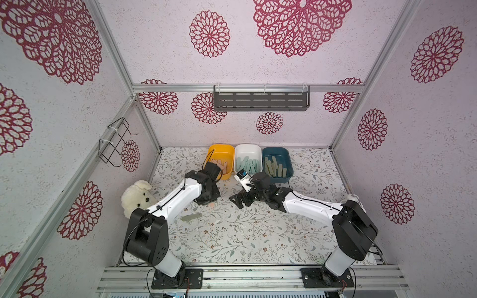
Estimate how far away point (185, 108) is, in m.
1.06
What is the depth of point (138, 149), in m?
1.04
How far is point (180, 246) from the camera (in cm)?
84.1
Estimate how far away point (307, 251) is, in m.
0.83
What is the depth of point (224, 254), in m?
0.82
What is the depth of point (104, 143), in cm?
73.8
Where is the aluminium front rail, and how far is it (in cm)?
(146, 277), 70.9 cm
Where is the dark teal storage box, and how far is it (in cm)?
(282, 155), 116.3 cm
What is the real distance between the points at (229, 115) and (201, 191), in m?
0.61
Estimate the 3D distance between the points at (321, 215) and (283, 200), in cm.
12.8
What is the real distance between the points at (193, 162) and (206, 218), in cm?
39.1
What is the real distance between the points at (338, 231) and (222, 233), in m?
0.55
